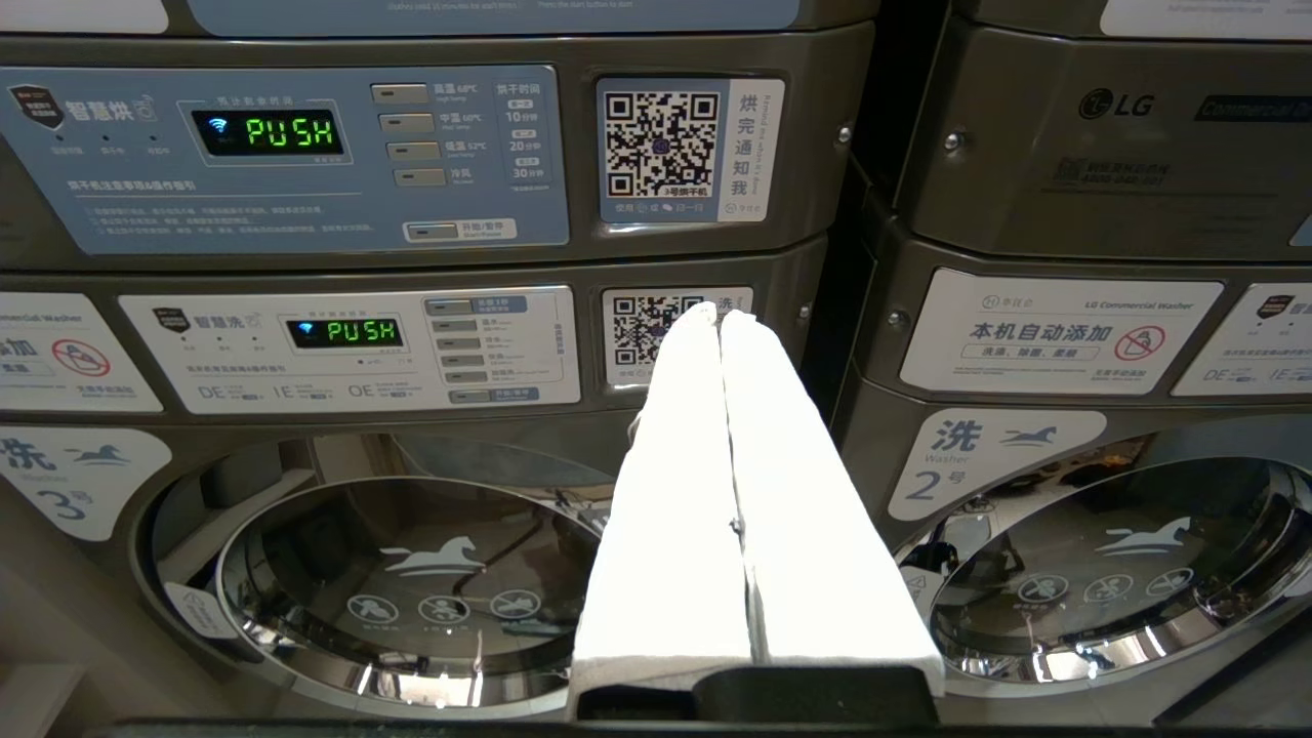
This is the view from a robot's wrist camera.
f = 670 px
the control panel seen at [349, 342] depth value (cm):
44.2
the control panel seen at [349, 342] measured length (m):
0.282
